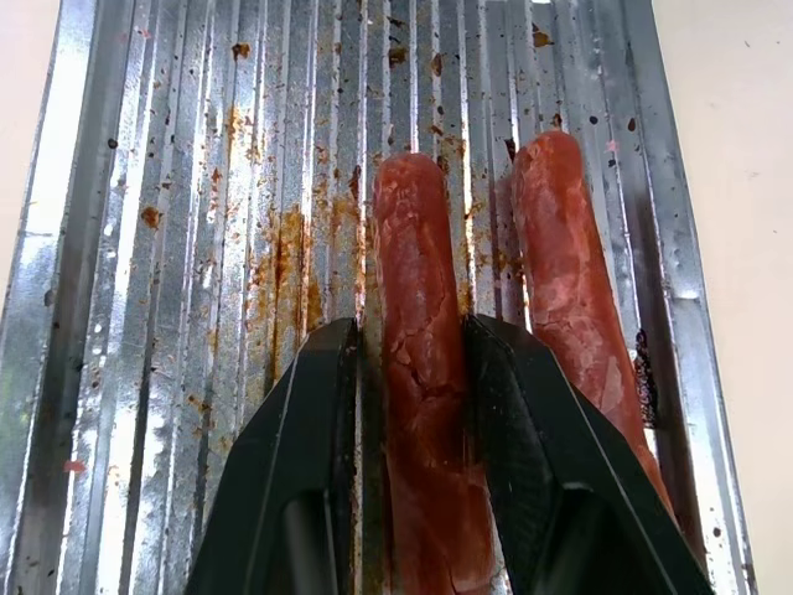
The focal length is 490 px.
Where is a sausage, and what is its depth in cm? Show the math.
Pixel: (439, 492)
Edges: (384, 378), (465, 371)
Apparent size = sqrt((465 - 384)^2 + (378 - 371)^2) = 81 px
Actual size ≈ 1.5 cm
Distance from the camera = focal length * actual size / apparent size = 490 * 1.5 / 81 = 9.1 cm
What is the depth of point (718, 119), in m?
0.13
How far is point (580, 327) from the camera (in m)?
0.10
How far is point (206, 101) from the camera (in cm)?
12.0
